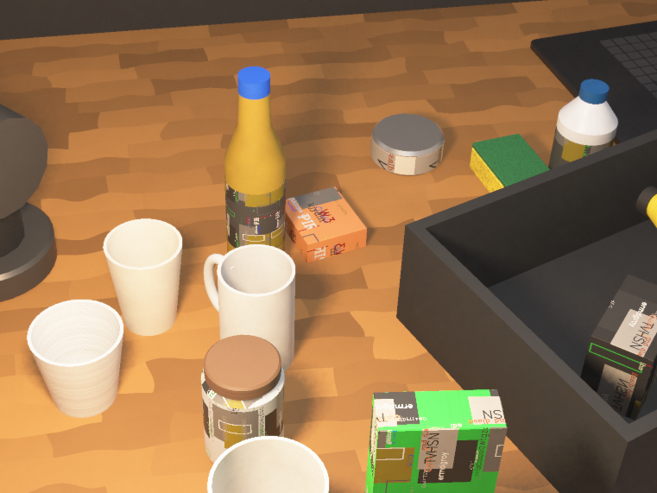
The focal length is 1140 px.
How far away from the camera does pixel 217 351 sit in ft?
3.11

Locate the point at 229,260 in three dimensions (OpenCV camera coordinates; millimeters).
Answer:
(-91, 13, 1046)

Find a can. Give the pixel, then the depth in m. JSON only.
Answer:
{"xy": [407, 144], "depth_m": 1.310}

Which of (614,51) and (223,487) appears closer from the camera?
(223,487)

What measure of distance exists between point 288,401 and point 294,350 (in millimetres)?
66

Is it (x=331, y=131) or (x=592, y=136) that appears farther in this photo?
(x=331, y=131)

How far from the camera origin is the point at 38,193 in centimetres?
127.5

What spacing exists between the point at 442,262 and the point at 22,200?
1.346 feet

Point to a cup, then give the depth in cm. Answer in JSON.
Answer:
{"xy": [148, 285], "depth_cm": 105.8}

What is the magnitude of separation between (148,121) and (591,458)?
28.12 inches

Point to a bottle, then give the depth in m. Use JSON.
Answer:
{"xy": [255, 168], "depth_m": 1.083}

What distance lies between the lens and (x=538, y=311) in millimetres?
1152

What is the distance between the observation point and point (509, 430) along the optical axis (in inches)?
40.24

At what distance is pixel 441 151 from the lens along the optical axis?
1326 millimetres

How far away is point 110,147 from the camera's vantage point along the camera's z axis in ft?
4.42

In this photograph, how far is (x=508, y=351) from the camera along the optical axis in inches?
38.63

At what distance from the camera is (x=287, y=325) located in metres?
1.05

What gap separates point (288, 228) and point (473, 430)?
0.47 metres

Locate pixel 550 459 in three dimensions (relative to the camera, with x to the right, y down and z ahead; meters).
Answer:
(0.190, 0.183, 0.979)

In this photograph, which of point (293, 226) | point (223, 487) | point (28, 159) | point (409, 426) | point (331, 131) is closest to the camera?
point (409, 426)
